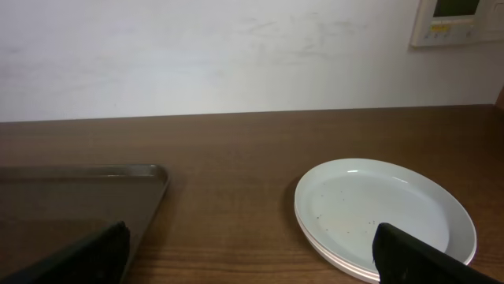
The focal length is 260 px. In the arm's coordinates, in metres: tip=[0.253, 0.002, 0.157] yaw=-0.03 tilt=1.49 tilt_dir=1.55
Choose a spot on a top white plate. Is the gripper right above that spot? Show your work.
Top white plate: at (357, 193)
Going straight down, the gripper lands: below the picture
Offset right in the picture ≈ 0.135 m
Offset up in the picture ≈ 0.200 m
Picture right, in the arm's axes = (cos(yaw), sin(yaw)) = (cos(-0.03), sin(-0.03)) = (1.000, -0.030)
Picture up, in the arm's axes = (-sin(yaw), cos(yaw)) = (0.030, 1.000)
Move = offset right × picture right + offset up × picture up = 0.135 × (1.000, -0.030) + 0.200 × (0.030, 1.000) = (0.141, 0.196) m
Target = tip + move = (0.253, 0.002) + (0.141, 0.196) = (0.394, 0.198) m
Length of the move = √(0.141² + 0.196²) = 0.241 m
Lined up (within 0.02 m)? 0.241 ≥ 0.02, so no
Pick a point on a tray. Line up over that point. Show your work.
Tray: at (61, 201)
Going straight down, the gripper lands: below the picture
Offset right in the picture ≈ -0.283 m
Offset up in the picture ≈ 0.210 m
Picture right, in the arm's axes = (cos(yaw), sin(yaw)) = (cos(-0.03), sin(-0.03)) = (1.000, -0.030)
Picture up, in the arm's axes = (-sin(yaw), cos(yaw)) = (0.030, 1.000)
Move = offset right × picture right + offset up × picture up = -0.283 × (1.000, -0.030) + 0.210 × (0.030, 1.000) = (-0.277, 0.218) m
Target = tip + move = (0.253, 0.002) + (-0.277, 0.218) = (-0.024, 0.220) m
Length of the move = √((-0.277)² + 0.218²) = 0.352 m
Lined up already (within 0.02 m)? 0.352 ≥ 0.02, so no
